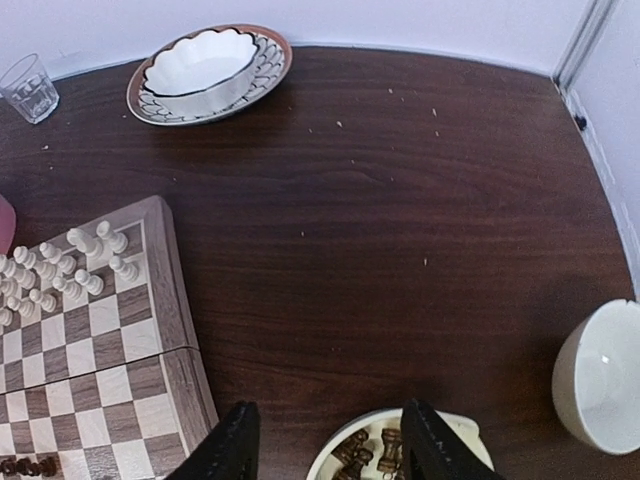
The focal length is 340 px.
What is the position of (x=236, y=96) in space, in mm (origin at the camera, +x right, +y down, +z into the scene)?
(-92, -147, 326)

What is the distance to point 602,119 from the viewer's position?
0.368 metres

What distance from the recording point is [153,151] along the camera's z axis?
1.115ft

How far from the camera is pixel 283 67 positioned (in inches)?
13.57

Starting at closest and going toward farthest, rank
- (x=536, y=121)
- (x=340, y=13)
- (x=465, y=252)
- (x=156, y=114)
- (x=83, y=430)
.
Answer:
(x=83, y=430) < (x=465, y=252) < (x=156, y=114) < (x=536, y=121) < (x=340, y=13)

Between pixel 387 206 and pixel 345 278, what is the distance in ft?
0.259

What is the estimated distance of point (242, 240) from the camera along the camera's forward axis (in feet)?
0.945

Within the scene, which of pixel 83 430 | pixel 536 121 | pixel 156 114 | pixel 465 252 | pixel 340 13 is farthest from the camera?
pixel 340 13

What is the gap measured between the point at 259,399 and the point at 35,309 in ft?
0.743

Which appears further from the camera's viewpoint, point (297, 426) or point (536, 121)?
point (536, 121)

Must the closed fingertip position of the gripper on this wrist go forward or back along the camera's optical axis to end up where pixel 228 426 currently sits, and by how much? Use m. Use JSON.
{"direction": "back", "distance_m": 0.018}

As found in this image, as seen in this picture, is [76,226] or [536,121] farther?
[536,121]

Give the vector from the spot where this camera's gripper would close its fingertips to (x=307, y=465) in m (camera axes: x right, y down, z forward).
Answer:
(-0.014, 0.110, 0.114)

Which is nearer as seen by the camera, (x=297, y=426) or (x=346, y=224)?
(x=297, y=426)

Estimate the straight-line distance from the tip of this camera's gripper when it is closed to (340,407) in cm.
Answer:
15.1

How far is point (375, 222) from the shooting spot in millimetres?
295

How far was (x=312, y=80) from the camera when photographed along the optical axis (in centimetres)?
38.7

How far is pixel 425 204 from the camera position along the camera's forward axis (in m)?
0.303

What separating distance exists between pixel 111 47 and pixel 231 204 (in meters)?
0.417

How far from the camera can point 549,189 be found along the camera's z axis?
0.313 metres

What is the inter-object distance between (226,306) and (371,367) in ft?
0.404

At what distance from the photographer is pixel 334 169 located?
322mm

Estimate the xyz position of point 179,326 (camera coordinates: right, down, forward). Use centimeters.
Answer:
(-10.7, 6.6, 22.8)

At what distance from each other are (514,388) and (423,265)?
0.131m

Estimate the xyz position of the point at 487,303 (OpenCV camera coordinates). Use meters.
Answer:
(0.136, 0.056, 0.259)

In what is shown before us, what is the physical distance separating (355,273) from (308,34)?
14.49 inches

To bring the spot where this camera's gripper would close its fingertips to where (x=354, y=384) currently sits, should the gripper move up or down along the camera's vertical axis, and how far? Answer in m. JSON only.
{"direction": "down", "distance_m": 0.054}
